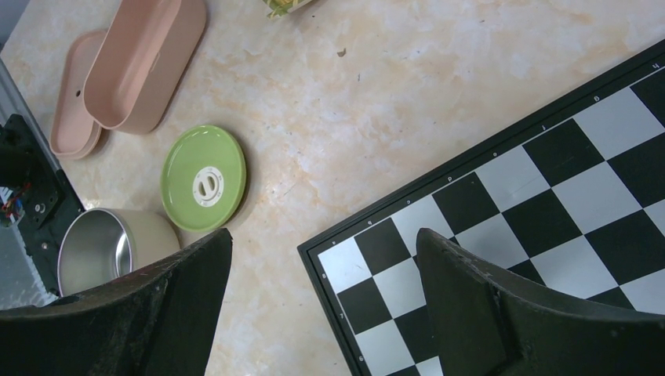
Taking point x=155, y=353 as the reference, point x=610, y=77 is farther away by 14.0 centimeters.
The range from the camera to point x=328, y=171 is 31.8 centimeters.
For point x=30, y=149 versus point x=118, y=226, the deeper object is point x=30, y=149.
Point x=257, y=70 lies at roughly 36.2 centimeters from the camera.
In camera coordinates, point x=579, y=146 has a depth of 22.4 centimeters.
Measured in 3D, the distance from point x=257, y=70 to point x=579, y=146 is 29.9 centimeters.
